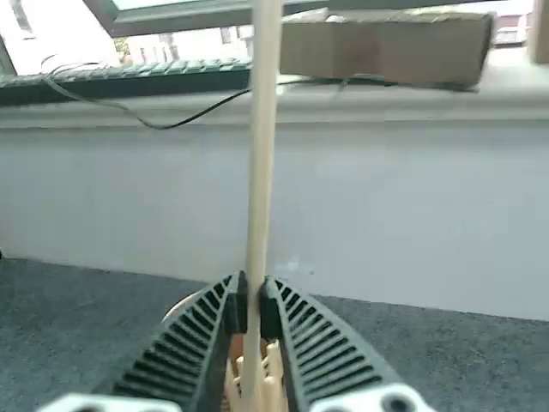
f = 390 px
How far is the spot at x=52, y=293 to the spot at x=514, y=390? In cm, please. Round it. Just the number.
60
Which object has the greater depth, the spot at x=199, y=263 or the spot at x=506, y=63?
spot at x=199, y=263
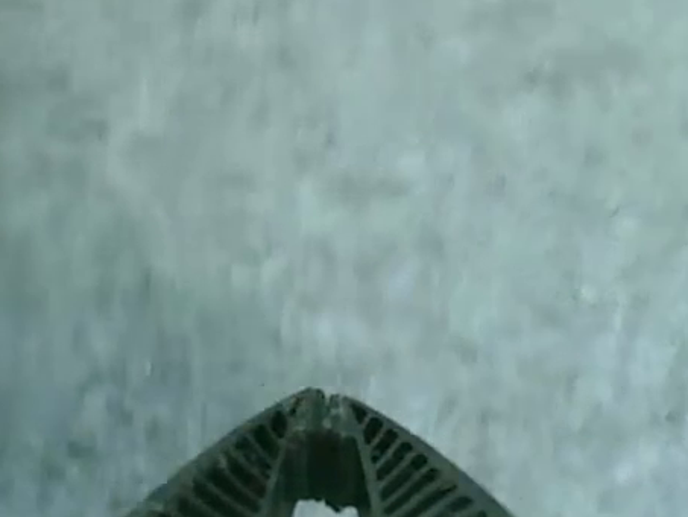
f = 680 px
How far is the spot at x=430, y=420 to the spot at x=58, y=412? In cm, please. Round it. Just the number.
8
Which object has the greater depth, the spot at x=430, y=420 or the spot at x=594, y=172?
spot at x=594, y=172
